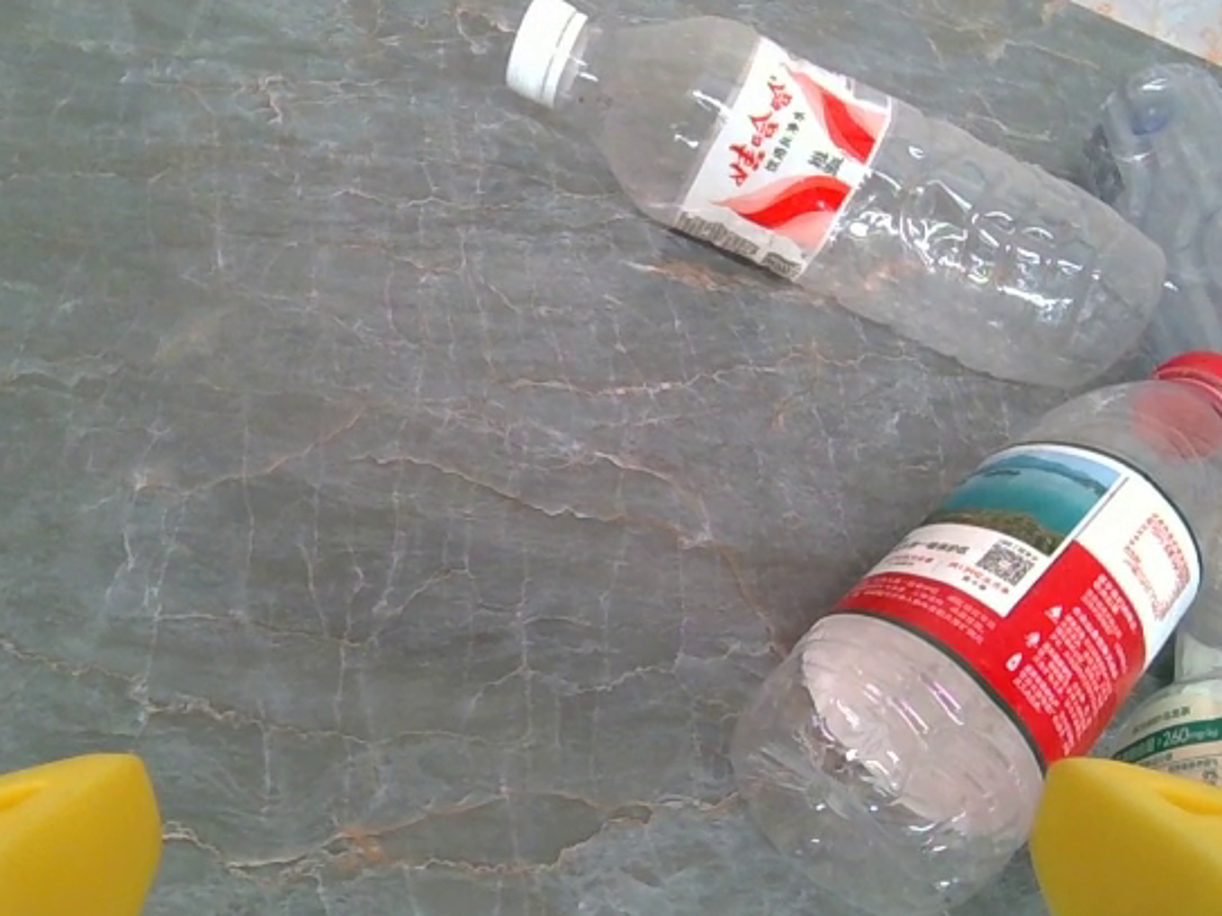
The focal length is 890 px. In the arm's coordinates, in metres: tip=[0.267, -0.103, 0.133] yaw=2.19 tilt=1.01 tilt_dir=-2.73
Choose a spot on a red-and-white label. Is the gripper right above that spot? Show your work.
Red-and-white label: pixel (797, 140)
Where the gripper would land: (429, 899)
Gap right in the image ≈ 0.086 m
Gap up in the image ≈ 0.207 m
Image right, in the arm's axes = (cos(yaw), sin(yaw)) = (cos(2.19), sin(2.19)) = (-0.580, 0.814)
Image up, in the arm's axes = (-sin(yaw), cos(yaw)) = (-0.814, -0.580)
Move = gap right × image right + gap up × image up = 0.086 × (-0.580, 0.814) + 0.207 × (-0.814, -0.580) = (-0.218, -0.050) m
Target = tip + move = (0.267, -0.103) + (-0.218, -0.050) = (0.049, -0.153) m
Length of the move = √((-0.218)² + (-0.050)²) = 0.224 m
Lined up (within 0.02 m)? 0.224 ≥ 0.02, so no
